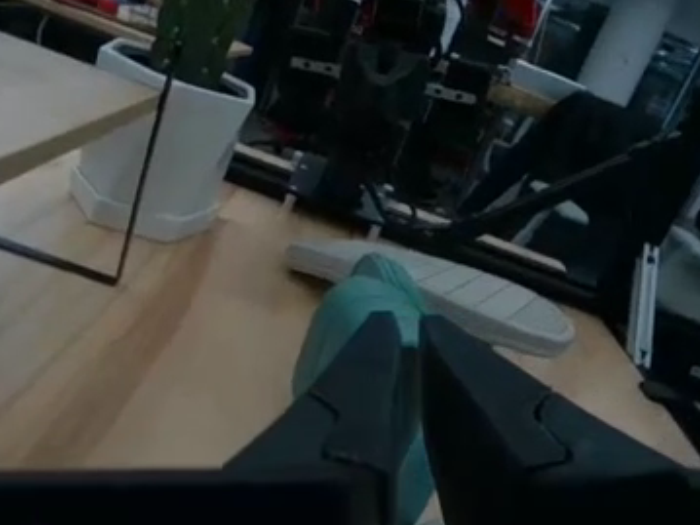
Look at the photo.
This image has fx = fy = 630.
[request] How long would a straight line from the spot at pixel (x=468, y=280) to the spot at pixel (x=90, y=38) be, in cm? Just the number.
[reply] 226.9
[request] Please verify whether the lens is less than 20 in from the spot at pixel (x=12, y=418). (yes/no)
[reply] yes
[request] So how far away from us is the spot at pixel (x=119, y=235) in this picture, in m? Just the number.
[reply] 0.547
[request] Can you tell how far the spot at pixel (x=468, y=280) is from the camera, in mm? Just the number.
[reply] 552
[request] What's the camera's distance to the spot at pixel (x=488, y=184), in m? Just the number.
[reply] 2.553
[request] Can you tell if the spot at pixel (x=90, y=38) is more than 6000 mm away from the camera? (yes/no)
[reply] no
